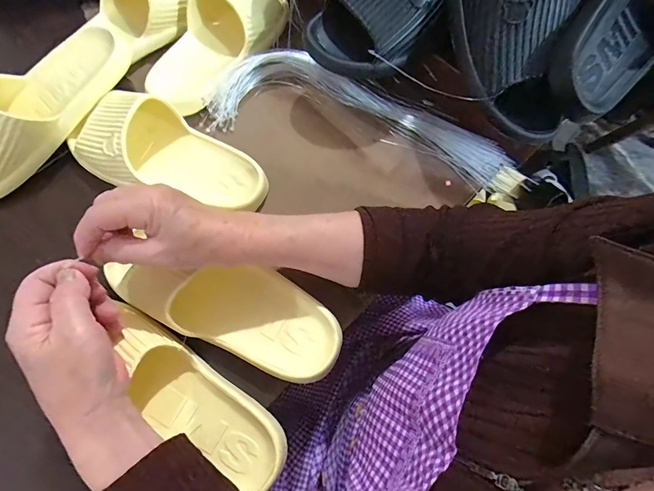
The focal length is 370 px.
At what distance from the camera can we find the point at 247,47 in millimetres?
465

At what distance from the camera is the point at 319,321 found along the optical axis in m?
0.366

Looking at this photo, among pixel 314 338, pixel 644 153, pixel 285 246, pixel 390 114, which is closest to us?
pixel 285 246

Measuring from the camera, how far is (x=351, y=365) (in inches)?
21.35

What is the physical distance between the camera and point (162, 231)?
0.924 feet

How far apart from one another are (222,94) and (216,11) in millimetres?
108

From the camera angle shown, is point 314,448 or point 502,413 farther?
point 314,448

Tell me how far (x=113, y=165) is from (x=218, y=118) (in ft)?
0.439

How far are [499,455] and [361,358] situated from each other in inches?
13.96

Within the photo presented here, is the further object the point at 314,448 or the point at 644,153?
the point at 644,153

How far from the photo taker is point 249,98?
0.471m

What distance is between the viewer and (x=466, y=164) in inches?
17.56

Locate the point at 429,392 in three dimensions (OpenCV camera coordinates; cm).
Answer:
(6.7, 9.6, 23.9)

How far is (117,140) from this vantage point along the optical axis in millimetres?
380

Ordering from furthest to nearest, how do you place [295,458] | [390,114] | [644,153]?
[644,153], [295,458], [390,114]

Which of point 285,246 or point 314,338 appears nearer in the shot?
point 285,246

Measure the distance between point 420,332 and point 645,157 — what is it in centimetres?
151.1

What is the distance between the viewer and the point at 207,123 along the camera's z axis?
0.459 metres

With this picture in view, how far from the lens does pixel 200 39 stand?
0.477 m

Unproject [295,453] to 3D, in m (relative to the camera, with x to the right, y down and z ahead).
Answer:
(-0.044, 0.290, 0.511)

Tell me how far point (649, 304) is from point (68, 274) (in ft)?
1.160

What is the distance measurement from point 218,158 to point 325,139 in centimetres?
13.2

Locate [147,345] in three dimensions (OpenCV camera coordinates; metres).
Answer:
(-0.153, 0.085, 0.310)
